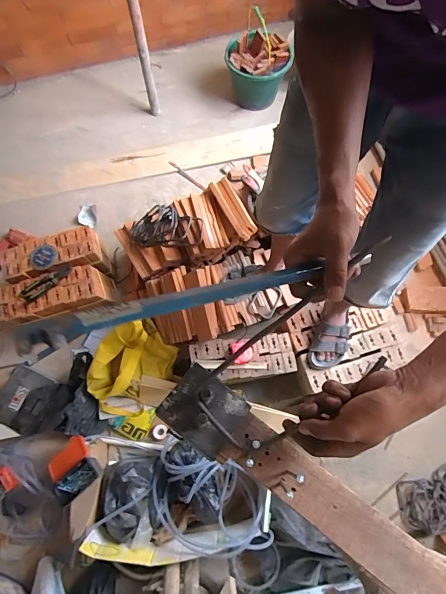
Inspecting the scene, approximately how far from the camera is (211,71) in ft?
5.823

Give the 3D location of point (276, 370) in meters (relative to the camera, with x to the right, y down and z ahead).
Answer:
(0.178, 0.241, 1.156)

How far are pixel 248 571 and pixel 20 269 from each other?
130.1 centimetres

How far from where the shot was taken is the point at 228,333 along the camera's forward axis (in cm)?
119.2

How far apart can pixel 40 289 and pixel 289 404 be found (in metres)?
0.996

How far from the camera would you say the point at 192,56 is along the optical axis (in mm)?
1798

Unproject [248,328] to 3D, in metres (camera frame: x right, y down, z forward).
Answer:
(0.089, 0.110, 1.220)

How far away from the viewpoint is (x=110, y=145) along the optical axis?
1652mm

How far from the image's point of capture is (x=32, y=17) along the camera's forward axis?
151.1cm

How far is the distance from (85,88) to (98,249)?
949mm

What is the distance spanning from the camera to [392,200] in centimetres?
61.5

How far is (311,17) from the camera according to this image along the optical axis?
1.323 ft

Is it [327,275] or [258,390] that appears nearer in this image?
[327,275]

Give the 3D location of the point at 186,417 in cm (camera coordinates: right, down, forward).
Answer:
(-4.4, 14.6, 42.3)

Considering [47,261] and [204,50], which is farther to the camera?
[204,50]

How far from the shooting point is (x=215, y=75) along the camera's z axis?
1760 mm

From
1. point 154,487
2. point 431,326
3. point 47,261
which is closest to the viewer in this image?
point 154,487

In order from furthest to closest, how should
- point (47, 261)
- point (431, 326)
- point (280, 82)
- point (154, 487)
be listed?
point (280, 82) → point (431, 326) → point (47, 261) → point (154, 487)

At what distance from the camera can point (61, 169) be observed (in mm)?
1620

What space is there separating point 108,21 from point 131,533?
2062 millimetres

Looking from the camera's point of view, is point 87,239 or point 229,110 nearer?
point 87,239

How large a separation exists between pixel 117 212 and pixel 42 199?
348 mm

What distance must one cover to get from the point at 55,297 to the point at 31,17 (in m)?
1.266
